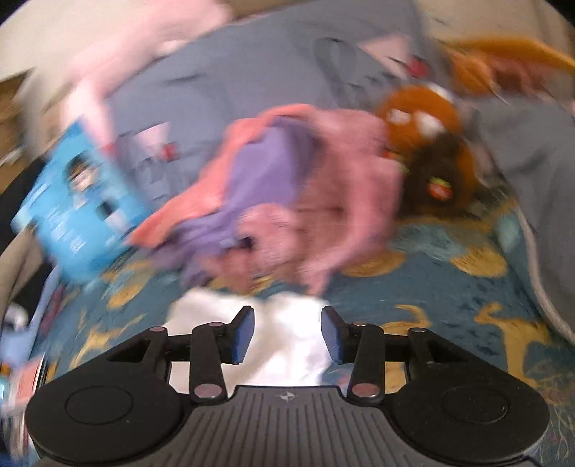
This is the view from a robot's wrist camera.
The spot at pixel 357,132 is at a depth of 0.355 m.
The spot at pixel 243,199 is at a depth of 0.318 m.
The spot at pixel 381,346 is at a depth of 0.075 m.
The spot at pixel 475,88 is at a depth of 0.336 m.
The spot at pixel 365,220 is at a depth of 0.247 m.
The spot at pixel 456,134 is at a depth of 0.314 m.
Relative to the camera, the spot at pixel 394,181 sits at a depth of 0.344 m.
